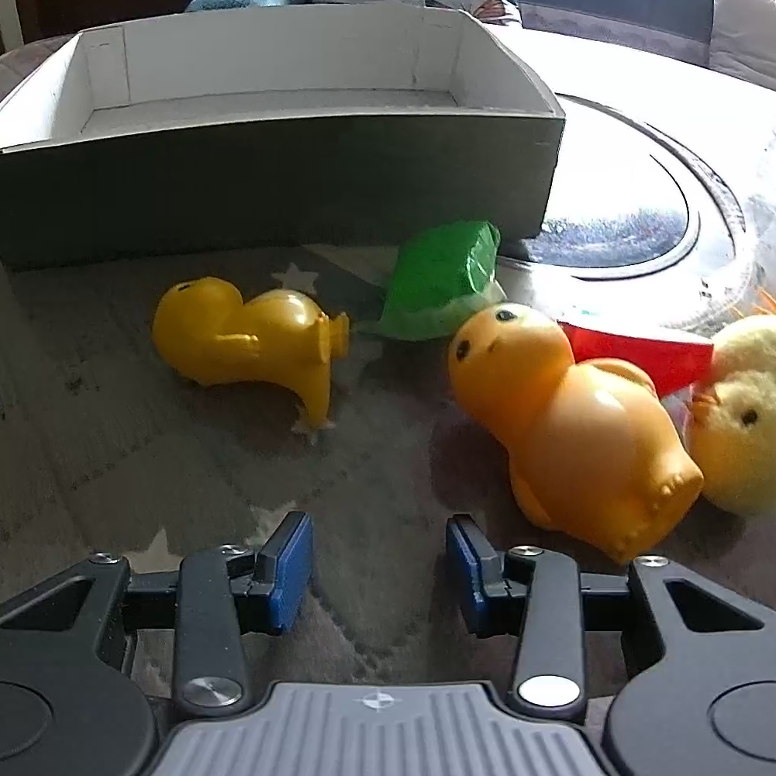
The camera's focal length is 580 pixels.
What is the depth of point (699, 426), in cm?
17.5
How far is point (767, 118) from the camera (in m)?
0.485
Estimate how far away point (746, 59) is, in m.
1.447
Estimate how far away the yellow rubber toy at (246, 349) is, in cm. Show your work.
Actual size ≈ 3.2 cm
Opposite edges: (235, 381), (269, 291)
Apparent size = sqrt((269 - 235)^2 + (381 - 291)^2) = 96 px
Distance = focal length * actual size / apparent size = 580 * 3.2 / 96 = 19.3 cm
